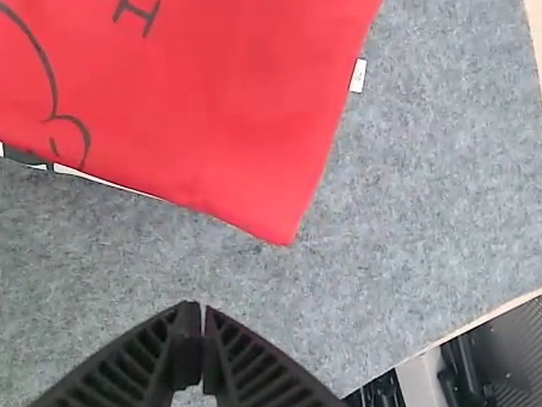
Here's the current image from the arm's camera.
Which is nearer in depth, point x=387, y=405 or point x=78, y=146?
point x=78, y=146
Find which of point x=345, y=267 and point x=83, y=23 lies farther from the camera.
point x=345, y=267
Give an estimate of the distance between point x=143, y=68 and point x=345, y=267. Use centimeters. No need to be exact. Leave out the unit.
17
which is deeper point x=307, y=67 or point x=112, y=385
point x=307, y=67
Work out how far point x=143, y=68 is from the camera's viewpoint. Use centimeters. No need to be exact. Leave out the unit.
23
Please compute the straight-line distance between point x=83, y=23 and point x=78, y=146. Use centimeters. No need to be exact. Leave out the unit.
5
